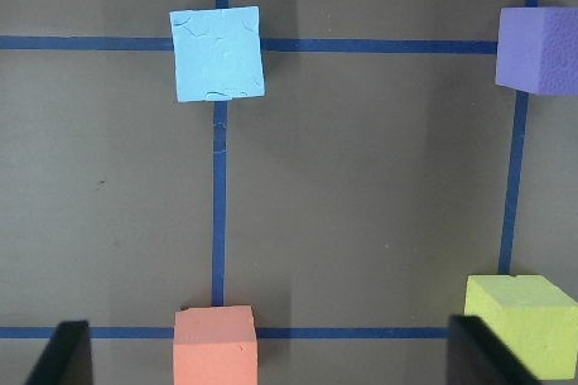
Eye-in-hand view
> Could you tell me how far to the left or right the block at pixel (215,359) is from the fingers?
1.8 cm to the left
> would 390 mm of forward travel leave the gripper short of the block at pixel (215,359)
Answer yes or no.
no
